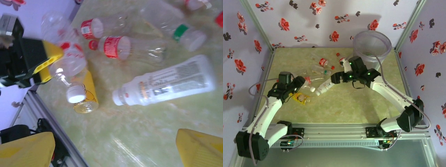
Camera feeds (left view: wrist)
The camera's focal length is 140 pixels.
### Quick check: width of the smooth white-labelled bottle at [170, 81]? Roughly is fine.
2 inches wide.

### Before I go further, how long is the smooth white-labelled bottle at [170, 81]? Roughly is fine.
My estimate is 8 inches.

